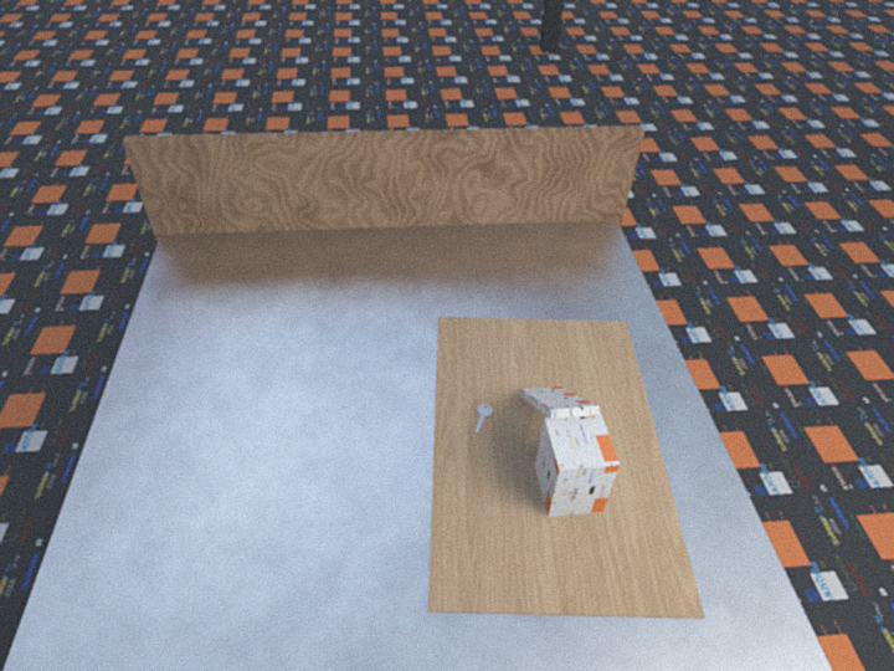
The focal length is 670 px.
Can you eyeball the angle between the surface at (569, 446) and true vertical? 90°
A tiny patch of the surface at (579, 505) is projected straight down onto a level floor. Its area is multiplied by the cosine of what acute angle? 90°
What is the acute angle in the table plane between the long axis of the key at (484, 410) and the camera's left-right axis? 61°
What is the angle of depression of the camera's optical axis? 44°
